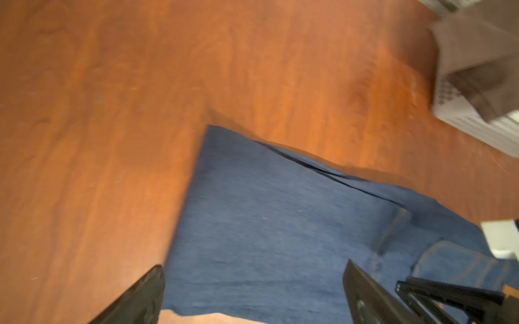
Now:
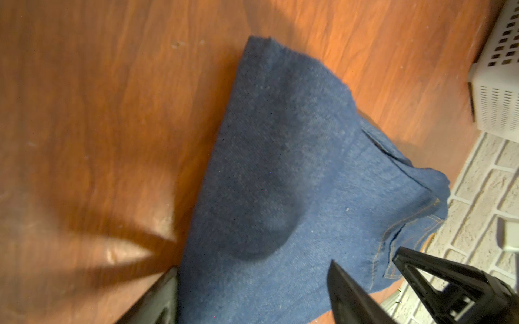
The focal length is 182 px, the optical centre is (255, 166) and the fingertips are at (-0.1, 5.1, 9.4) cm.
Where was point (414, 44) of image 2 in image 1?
[329, 106]
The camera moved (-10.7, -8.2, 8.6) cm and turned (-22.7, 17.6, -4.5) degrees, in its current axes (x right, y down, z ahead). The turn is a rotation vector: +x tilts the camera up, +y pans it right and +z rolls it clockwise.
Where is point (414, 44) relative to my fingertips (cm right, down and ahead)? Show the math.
Same point in image 1: (329, 106)
Lens distortion: small
Corrected for the turn = (329, 106) rotated by (22.7, -17.6, 4.5) degrees = (286, 24)
Shift in x = 286 - 414 = -128 px
Pixels from centre = 286 - 255 = 31 px
Depth = (focal length * move right - pixels from centre * move ahead) / shift = (182 * (-10.7) - 31 * 8.6) / (-128) = (-1947.4 - 266.6) / (-128) = -2214 / (-128) = 17.3 cm
Right of the camera ≈ 15.2 cm
Down from the camera ≈ -11.0 cm
From the fingertips = (right, down, depth) - fingertips = (15.2, -11.0, 17.3) - (-0.1, 5.1, 9.4) = (15.3, -16.1, 7.9) cm
If I closed now, would that point be between the fingertips? no
